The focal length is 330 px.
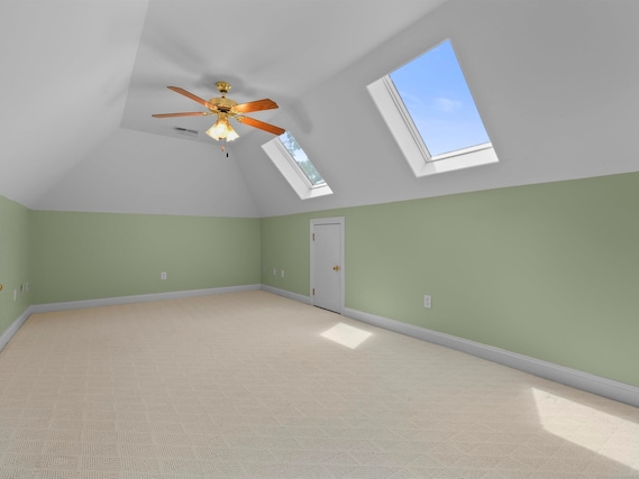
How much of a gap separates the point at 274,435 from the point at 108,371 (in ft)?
6.26

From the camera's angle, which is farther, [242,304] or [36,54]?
[242,304]

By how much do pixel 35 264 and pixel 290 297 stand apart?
430 cm

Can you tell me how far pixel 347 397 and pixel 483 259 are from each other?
1989mm

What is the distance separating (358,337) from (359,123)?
257 cm

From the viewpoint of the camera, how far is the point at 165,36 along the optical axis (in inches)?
106

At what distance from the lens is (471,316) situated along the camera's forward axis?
3.52 metres

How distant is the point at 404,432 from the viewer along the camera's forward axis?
209 cm

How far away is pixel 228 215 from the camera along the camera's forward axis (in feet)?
23.5

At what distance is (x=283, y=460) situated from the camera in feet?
5.95

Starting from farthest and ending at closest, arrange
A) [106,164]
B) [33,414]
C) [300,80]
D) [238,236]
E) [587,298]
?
[238,236] → [106,164] → [300,80] → [587,298] → [33,414]

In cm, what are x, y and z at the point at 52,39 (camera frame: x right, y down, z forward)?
(-157, -117, 189)

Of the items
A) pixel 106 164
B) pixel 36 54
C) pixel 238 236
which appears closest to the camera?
pixel 36 54

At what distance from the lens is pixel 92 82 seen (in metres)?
2.79

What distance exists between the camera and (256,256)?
7.58 meters

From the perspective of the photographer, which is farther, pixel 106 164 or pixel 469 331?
pixel 106 164

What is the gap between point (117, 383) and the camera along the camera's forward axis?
2746mm

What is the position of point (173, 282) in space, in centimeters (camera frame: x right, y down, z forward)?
(-294, 86, 653)

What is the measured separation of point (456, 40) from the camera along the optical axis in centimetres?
254

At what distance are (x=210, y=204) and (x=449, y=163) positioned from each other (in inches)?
189

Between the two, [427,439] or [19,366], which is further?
[19,366]

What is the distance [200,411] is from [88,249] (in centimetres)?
474

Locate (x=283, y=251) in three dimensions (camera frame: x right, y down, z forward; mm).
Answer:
(-754, 257, 6815)
